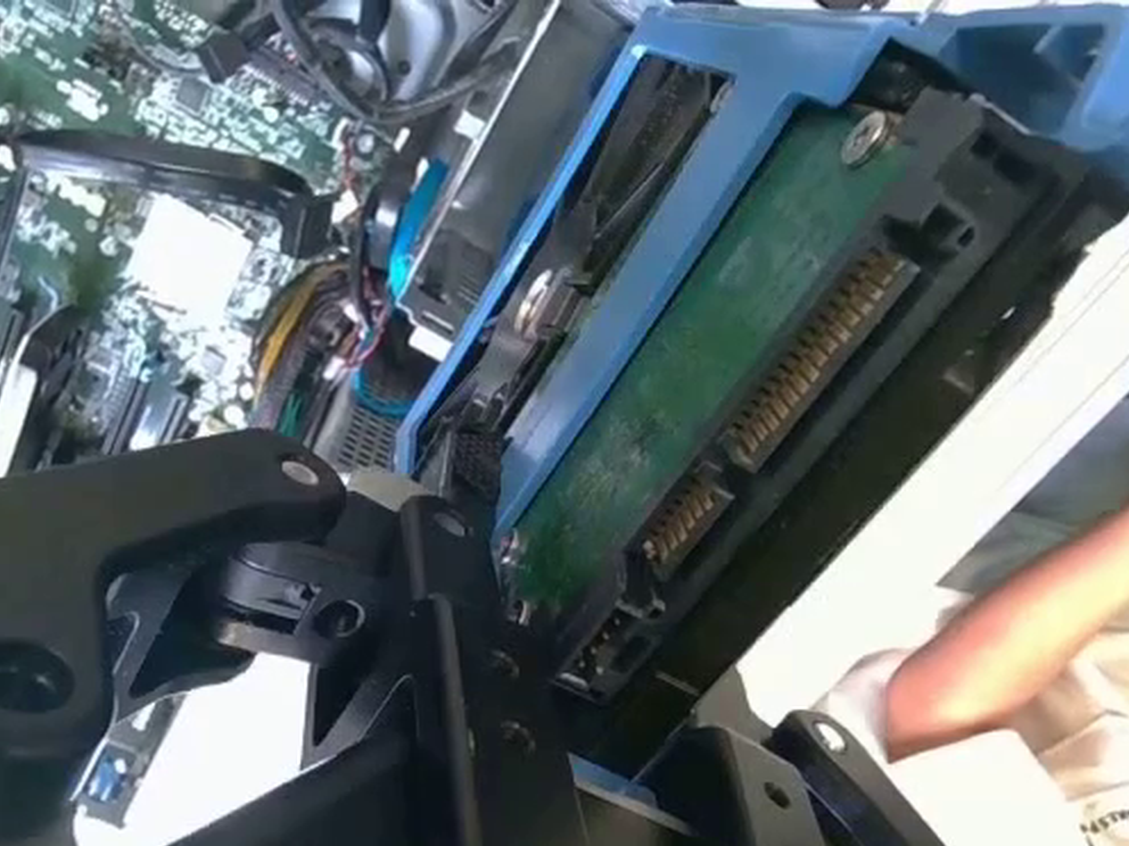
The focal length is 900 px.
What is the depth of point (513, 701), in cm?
8.6
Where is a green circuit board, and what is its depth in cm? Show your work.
Position in the image: (806, 203)
Opposite edges: (533, 603), (839, 157)
Apparent size = √((839 − 533)² + (603 − 157)²) = 541 px
Physical size ≈ 6.4 cm
Distance from the camera = focal length × physical size ÷ apparent size = 900 × 6.4 ÷ 541 = 10.6 cm
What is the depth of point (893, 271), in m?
0.084
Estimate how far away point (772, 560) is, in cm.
9.8
